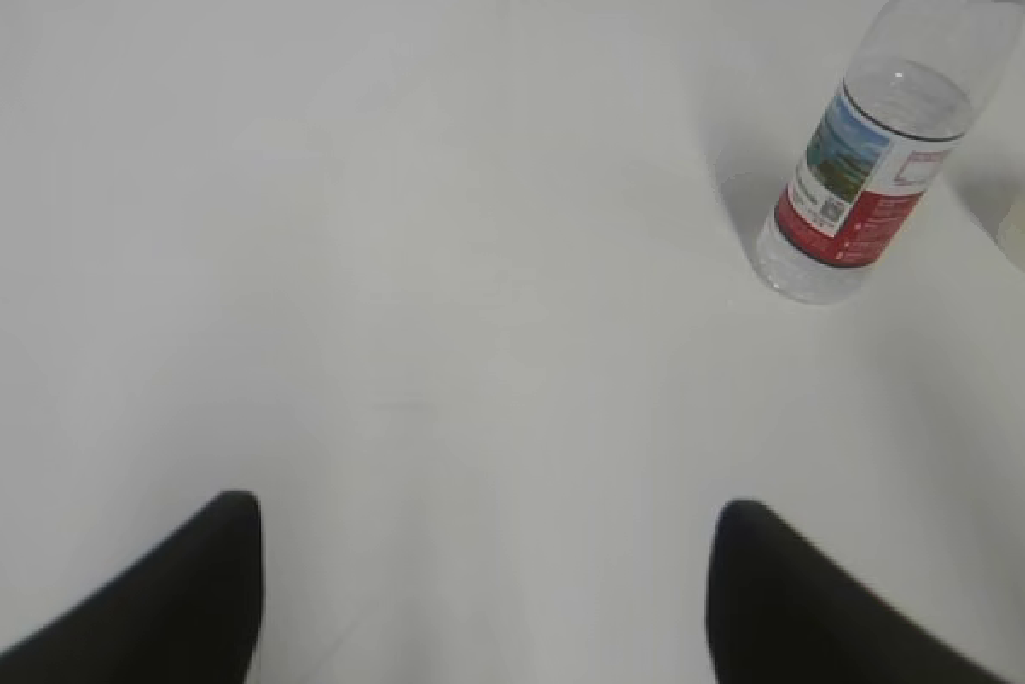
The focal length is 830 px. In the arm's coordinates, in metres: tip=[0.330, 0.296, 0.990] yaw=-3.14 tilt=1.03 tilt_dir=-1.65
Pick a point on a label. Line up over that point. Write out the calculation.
Label: at (863, 171)
Spot straight below the gripper: below the picture
Offset right in the picture ~ 0.190 m
Offset up in the picture ~ 0.248 m
Picture right, in the arm's axes = (cos(yaw), sin(yaw)) = (cos(-3.14), sin(-3.14)) = (-1.000, -0.002)
Picture up, in the arm's axes = (-sin(yaw), cos(yaw)) = (0.002, -1.000)
Move = offset right * picture right + offset up * picture up = 0.190 * (-1.000, -0.002) + 0.248 * (0.002, -1.000) = (-0.190, -0.248) m
New position = tip + move = (0.330, 0.296) + (-0.190, -0.248) = (0.140, 0.048) m
Length of the move = sqrt((-0.190)**2 + (-0.248)**2) = 0.312 m
Lined up before the move (within 0.02 m)? 0.312 >= 0.02, so no
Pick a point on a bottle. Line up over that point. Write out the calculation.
Bottle: at (925, 72)
Spot straight below the gripper: below the picture
Offset right in the picture ~ 0.190 m
Offset up in the picture ~ 0.251 m
Picture right, in the arm's axes = (cos(yaw), sin(yaw)) = (cos(-3.14), sin(-3.14)) = (-1.000, -0.002)
Picture up, in the arm's axes = (-sin(yaw), cos(yaw)) = (0.002, -1.000)
Move = offset right * picture right + offset up * picture up = 0.190 * (-1.000, -0.002) + 0.251 * (0.002, -1.000) = (-0.189, -0.251) m
New position = tip + move = (0.330, 0.296) + (-0.189, -0.251) = (0.141, 0.045) m
Length of the move = sqrt((-0.189)**2 + (-0.251)**2) = 0.314 m
Lined up before the move (within 0.02 m)? 0.314 >= 0.02, so no
